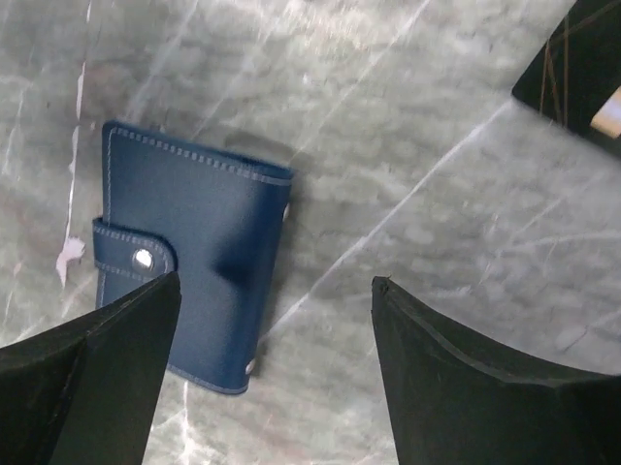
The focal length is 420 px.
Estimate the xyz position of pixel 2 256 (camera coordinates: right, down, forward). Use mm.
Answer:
(-172, 13, 225)

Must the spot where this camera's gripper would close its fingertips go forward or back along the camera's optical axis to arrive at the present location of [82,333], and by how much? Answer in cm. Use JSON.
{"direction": "back", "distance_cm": 6.1}

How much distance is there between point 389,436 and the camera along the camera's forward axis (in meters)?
0.185

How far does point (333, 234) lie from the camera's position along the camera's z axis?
16.2cm

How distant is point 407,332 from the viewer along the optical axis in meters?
0.102

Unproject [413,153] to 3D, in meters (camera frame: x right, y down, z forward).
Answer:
(0.035, -0.027, 0.144)

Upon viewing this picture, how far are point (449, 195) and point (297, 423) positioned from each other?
0.418ft

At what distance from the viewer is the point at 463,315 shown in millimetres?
158

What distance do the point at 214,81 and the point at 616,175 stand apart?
13.7 centimetres

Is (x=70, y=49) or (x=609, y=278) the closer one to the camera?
(x=609, y=278)

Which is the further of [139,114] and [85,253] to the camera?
[85,253]

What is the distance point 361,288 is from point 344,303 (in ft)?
0.033

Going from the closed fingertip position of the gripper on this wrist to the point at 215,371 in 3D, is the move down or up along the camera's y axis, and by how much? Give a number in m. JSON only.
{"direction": "down", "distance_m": 0.043}

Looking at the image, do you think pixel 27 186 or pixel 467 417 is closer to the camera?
pixel 467 417

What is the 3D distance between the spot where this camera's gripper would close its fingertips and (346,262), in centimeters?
3.2

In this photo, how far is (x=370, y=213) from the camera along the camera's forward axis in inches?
6.12

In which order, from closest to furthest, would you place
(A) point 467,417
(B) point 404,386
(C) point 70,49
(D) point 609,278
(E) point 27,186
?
(A) point 467,417 < (B) point 404,386 < (D) point 609,278 < (C) point 70,49 < (E) point 27,186

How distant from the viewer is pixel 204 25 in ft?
0.496

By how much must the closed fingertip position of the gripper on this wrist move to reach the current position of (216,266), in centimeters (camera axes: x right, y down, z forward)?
(-2.3, -0.4, 1.5)

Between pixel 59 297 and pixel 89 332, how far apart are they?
0.527ft

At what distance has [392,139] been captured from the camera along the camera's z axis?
0.476 feet

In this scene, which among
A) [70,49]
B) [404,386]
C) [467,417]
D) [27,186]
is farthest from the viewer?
[27,186]

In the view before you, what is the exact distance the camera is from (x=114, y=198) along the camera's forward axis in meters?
0.167

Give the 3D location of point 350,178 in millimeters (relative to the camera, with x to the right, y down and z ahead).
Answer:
(14, -19, 154)

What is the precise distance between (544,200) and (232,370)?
0.136m

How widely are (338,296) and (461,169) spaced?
67 mm

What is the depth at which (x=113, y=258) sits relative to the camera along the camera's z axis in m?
0.176
